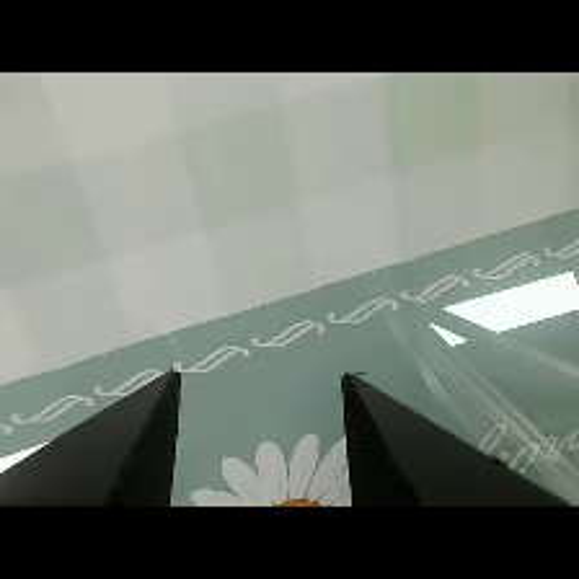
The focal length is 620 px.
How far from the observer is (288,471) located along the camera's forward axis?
0.30 m

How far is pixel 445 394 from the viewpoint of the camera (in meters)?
0.31

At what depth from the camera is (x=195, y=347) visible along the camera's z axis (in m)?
0.26

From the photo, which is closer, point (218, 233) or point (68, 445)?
point (68, 445)

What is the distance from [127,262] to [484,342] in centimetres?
17.2

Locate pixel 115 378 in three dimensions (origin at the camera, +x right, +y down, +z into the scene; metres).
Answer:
(-0.065, 0.033, 0.261)

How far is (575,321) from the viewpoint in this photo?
0.31m

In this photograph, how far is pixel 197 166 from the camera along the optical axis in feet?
0.76

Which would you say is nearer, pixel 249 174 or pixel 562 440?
pixel 249 174

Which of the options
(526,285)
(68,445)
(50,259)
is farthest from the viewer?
(526,285)

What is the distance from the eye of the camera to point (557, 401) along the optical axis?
0.33 metres

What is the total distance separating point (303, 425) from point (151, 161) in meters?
0.14

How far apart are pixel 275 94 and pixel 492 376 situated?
177mm

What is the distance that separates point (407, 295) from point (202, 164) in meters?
0.11

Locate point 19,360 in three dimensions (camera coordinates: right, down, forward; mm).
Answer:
(-99, 24, 247)

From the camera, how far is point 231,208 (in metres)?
0.24

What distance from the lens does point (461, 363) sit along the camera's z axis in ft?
0.98

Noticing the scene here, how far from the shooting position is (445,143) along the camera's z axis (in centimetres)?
25.0

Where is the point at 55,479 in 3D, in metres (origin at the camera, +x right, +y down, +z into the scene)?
(-0.024, 0.021, 0.071)

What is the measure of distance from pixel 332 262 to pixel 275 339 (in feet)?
0.14

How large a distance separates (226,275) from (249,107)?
67mm

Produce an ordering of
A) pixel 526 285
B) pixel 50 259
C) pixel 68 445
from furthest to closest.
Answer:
pixel 526 285 → pixel 50 259 → pixel 68 445

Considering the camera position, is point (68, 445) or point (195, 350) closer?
point (68, 445)
